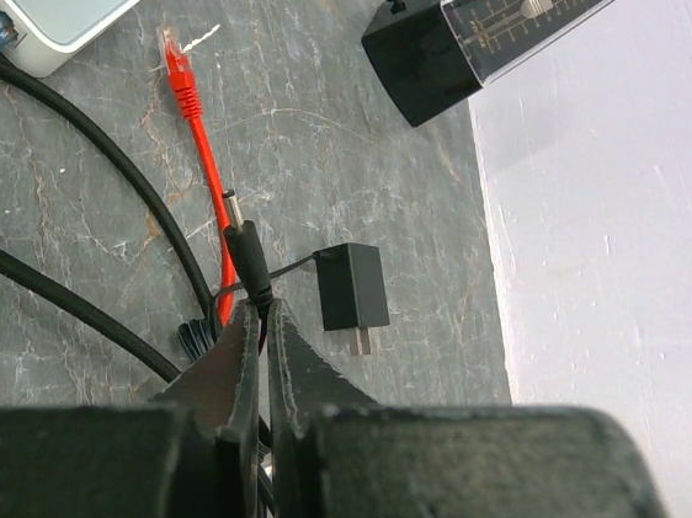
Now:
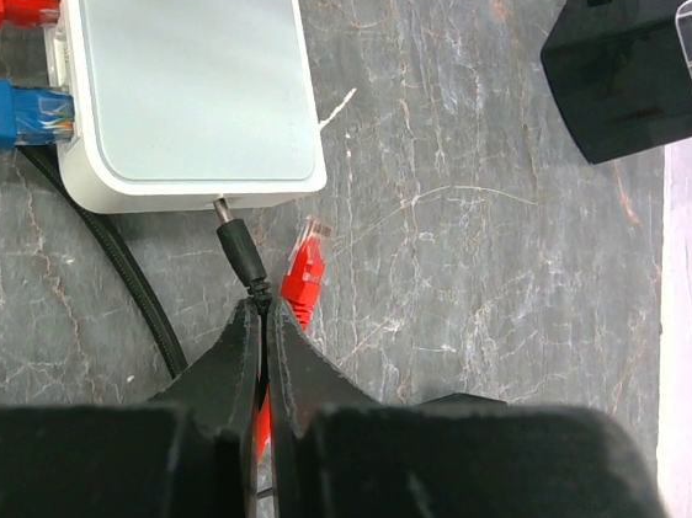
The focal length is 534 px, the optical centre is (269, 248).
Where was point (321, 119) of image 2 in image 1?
[195, 37]
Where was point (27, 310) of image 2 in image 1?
out of view
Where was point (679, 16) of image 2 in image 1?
[442, 4]
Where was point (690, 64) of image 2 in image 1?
[457, 37]
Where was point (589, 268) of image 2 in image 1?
[423, 203]
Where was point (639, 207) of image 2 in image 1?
[459, 170]
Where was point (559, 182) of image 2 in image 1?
[389, 133]
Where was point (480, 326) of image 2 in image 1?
[337, 218]
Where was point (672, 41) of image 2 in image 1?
[442, 20]
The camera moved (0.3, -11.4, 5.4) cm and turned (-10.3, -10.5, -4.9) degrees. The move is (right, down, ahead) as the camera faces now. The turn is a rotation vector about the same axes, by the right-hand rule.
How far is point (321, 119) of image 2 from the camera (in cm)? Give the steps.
In image 1: (195, 37)
Lens distortion: small
Without the rotation = (195, 37) rotated by (10.3, 10.5, 4.9) degrees = (315, -84)
Parallax in y = -84 - 119 = -203 px
Pixels from centre = -84 - 248 = -332 px
Depth = (focal length * move down - pixels from centre * move ahead) / parallax = (534 * (-11.4) - (-332) * 5.4) / (-203) = (-6087.6 - (-1792.8)) / (-203) = -4294.8 / (-203) = 21.2 cm
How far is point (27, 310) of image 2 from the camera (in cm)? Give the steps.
In image 1: out of view, so can't triangulate
Estimated depth ~ 14.2 cm
